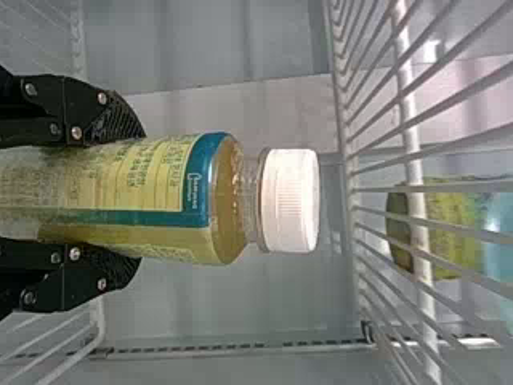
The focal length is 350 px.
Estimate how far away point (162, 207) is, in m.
0.127
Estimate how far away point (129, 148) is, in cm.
14.0
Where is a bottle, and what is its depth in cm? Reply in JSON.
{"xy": [165, 198], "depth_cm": 12.6}
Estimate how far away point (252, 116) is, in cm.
37.1
